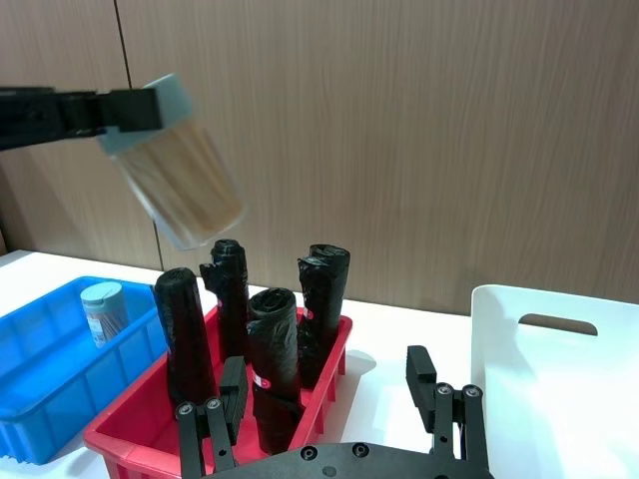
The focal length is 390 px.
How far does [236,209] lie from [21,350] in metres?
0.47

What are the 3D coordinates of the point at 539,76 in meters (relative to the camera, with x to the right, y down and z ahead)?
(0.266, -0.197, 0.468)

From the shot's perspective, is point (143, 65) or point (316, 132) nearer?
point (316, 132)

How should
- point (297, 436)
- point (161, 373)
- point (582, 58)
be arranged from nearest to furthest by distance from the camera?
point (297, 436) → point (161, 373) → point (582, 58)

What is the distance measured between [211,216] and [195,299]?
19.1 centimetres

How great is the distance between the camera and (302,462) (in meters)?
0.11

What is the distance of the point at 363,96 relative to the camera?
0.54 m

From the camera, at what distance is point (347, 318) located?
47.5cm

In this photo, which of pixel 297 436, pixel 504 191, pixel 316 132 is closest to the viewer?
pixel 297 436

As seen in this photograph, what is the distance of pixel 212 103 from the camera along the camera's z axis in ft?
2.01

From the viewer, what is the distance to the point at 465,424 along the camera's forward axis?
13.1 centimetres

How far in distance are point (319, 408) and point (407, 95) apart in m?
0.40

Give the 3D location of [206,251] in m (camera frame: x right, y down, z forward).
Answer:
(-0.204, 0.022, 0.717)

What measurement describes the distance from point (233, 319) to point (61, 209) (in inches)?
21.46

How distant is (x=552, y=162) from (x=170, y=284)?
47.7 centimetres

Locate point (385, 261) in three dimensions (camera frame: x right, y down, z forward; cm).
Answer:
(10.7, 3.4, 61.8)

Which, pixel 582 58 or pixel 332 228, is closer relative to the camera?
pixel 582 58

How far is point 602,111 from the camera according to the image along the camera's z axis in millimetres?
461

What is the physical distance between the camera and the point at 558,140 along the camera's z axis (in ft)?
1.59

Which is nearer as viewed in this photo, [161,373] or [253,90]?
[161,373]

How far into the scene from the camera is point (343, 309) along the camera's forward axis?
0.63 meters

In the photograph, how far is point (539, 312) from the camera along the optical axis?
443 millimetres

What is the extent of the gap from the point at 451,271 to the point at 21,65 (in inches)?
32.19
